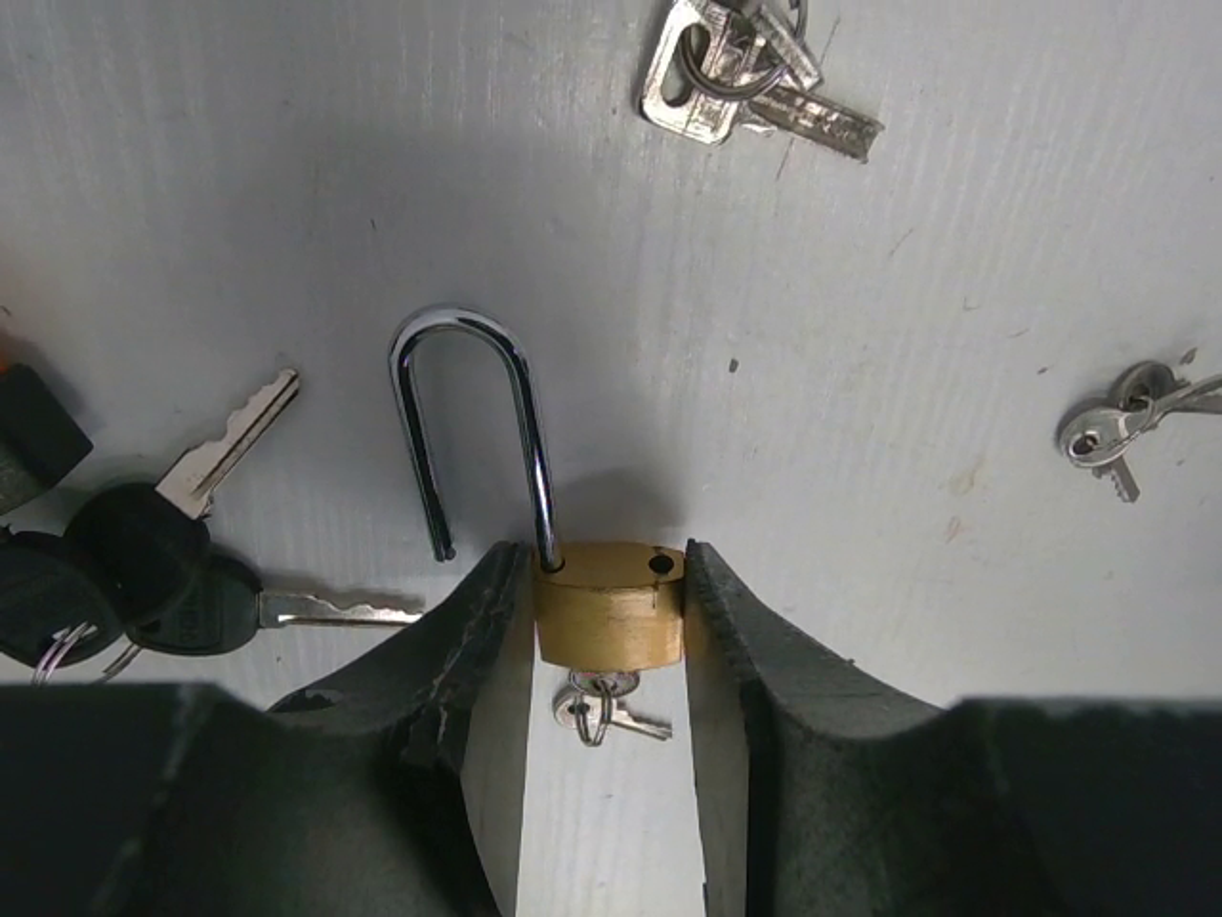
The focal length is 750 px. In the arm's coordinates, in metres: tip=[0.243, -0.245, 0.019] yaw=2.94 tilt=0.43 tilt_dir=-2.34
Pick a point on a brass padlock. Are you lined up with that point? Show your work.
Brass padlock: pixel (608, 597)
Where the gripper would land: (612, 556)
Offset right in the image ≈ -0.004 m
Offset up in the image ≈ -0.002 m
Image right, in the arm's axes = (cos(yaw), sin(yaw)) = (cos(2.94), sin(2.94)) = (-0.980, 0.200)
Image up, in the arm's axes = (-sin(yaw), cos(yaw)) = (-0.200, -0.980)
Move = offset right · image right + offset up · image up = -0.004 · (-0.980, 0.200) + (-0.002) · (-0.200, -0.980) = (0.004, 0.001) m
Goal = tip + move = (0.243, -0.245) + (0.004, 0.001) = (0.247, -0.244) m
Distance to move = √(0.004² + 0.001²) = 0.004 m
Lined up (within 0.02 m)? 0.004 < 0.02, so yes
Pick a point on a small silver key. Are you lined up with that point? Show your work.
Small silver key: pixel (188, 486)
Where the gripper would land: (612, 556)
Offset right in the image ≈ -0.074 m
Offset up in the image ≈ 0.023 m
Image right, in the arm's axes = (cos(yaw), sin(yaw)) = (cos(2.94), sin(2.94)) = (-0.980, 0.200)
Image up, in the arm's axes = (-sin(yaw), cos(yaw)) = (-0.200, -0.980)
Move = offset right · image right + offset up · image up = -0.074 · (-0.980, 0.200) + 0.023 · (-0.200, -0.980) = (0.068, -0.037) m
Goal = tip + move = (0.243, -0.245) + (0.068, -0.037) = (0.311, -0.282) m
Distance to move = √(0.068² + (-0.037)²) = 0.077 m
Lined up (within 0.02 m)? 0.077 ≥ 0.02, so no
